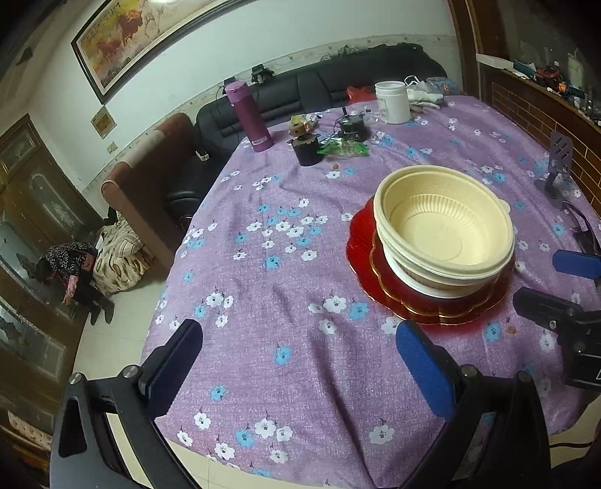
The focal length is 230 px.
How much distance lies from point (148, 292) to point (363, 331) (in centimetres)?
200.1

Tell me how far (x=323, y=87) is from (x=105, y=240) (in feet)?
8.162

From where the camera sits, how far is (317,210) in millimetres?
386

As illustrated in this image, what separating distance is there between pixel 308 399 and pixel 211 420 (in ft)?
0.416

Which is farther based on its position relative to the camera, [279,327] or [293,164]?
[293,164]

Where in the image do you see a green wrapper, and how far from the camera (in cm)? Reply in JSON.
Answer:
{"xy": [342, 149], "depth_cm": 45.7}

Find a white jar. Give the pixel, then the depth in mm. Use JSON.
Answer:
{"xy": [392, 101], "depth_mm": 455}

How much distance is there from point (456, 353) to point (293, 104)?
5.268 feet

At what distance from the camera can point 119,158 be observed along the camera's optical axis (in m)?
1.812

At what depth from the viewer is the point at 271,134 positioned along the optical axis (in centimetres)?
67.1

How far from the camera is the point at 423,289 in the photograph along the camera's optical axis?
0.632 ft

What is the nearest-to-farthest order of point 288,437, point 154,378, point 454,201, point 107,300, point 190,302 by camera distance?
point 154,378 < point 288,437 < point 454,201 < point 190,302 < point 107,300

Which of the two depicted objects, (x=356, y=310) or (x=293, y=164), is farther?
(x=293, y=164)

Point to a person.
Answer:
[75, 267]

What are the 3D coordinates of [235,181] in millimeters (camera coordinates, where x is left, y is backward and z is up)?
(162, -545, 181)

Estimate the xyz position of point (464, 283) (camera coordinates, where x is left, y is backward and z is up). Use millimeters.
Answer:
(-130, -147, -24)

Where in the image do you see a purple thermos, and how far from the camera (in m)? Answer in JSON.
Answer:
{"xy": [250, 117], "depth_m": 0.556}

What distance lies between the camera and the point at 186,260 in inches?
16.03

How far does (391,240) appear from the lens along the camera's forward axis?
0.177 m

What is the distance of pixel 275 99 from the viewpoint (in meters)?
1.304

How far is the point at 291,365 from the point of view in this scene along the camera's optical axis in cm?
23.1
